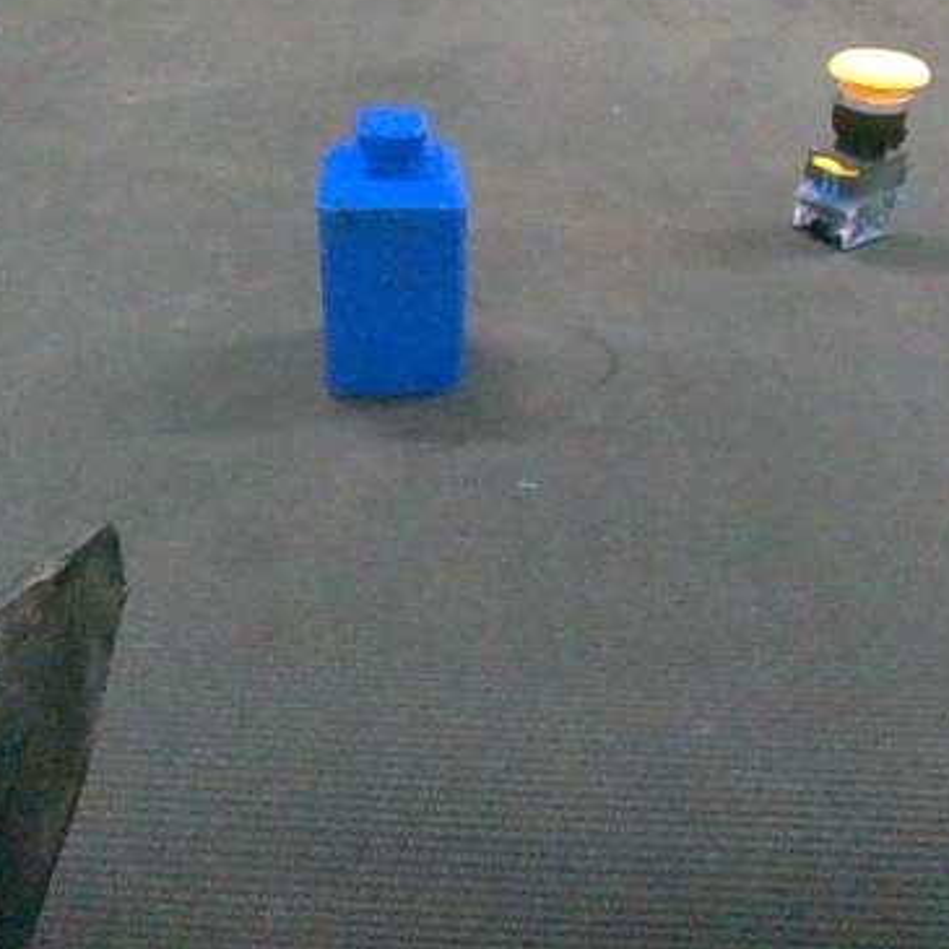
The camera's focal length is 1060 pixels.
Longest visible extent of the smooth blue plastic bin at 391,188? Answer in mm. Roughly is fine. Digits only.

95

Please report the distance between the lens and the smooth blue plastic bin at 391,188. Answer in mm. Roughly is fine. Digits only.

329

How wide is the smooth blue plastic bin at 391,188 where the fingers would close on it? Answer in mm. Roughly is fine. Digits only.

46

